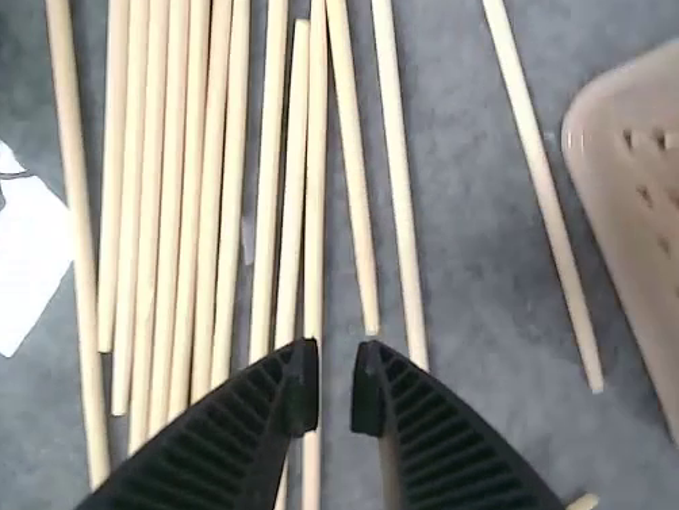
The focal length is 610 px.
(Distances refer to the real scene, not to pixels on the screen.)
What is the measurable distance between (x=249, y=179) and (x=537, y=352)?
115mm

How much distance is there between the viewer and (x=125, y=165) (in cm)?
18.7

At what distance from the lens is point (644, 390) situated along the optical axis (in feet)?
0.72

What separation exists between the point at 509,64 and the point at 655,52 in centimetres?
4.7

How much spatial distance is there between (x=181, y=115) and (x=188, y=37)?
23 millimetres

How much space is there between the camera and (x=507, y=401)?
21.7cm

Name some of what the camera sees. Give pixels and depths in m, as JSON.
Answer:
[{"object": "pale wooden chopstick", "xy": [313, 206], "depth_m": 0.195}]

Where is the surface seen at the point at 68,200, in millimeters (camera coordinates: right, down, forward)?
(-81, -16, 187)

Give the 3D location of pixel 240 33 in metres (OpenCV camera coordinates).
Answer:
(-0.030, -0.066, 0.184)

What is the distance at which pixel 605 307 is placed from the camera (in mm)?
213

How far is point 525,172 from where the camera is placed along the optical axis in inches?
7.97

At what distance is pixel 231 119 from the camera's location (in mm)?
188

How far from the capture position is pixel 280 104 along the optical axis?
0.621 feet

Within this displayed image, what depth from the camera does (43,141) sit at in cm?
18.8

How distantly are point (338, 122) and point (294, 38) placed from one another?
2.9 cm
